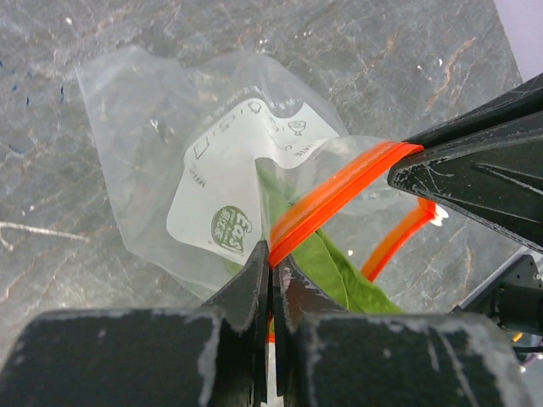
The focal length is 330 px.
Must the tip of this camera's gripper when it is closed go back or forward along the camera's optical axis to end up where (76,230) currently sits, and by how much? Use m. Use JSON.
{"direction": "forward", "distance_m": 0.134}

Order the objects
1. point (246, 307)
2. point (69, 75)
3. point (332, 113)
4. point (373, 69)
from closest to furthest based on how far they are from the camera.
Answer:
point (246, 307) < point (69, 75) < point (332, 113) < point (373, 69)

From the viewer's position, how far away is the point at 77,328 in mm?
33

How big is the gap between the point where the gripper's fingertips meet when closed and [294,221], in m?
0.029

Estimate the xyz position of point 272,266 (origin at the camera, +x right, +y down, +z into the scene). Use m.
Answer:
(-0.001, 0.022, 0.113)

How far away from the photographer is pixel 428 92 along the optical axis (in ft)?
1.553

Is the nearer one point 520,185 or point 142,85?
point 520,185

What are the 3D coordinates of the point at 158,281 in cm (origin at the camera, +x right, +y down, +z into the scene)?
(-11.0, 7.2, 30.6)

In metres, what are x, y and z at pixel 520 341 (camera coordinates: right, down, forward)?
(0.369, 0.209, 0.495)

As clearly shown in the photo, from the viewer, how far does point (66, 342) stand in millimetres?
32

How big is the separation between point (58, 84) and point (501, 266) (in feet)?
2.020

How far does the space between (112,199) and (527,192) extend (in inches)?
11.74

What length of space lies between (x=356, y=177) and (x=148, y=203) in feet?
0.763

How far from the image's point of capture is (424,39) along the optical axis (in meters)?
0.480

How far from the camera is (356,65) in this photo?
16.68 inches

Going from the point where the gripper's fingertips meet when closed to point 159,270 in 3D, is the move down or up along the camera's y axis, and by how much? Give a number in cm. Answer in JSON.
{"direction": "down", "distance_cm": 4.4}

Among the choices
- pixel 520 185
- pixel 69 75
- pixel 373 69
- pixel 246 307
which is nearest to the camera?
pixel 246 307

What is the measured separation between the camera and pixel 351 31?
0.425 meters

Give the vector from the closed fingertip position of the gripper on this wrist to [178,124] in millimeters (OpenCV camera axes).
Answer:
(-93, -96, 172)

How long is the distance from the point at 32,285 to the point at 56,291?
0.018 m

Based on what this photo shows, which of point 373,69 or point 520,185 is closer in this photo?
point 520,185

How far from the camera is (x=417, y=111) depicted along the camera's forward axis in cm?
46.1

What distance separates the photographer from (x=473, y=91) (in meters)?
0.514

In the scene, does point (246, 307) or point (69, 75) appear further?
point (69, 75)

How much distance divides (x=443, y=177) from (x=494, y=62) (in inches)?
21.32

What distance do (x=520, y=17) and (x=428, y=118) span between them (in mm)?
293

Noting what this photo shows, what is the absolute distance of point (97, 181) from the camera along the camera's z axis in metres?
0.293
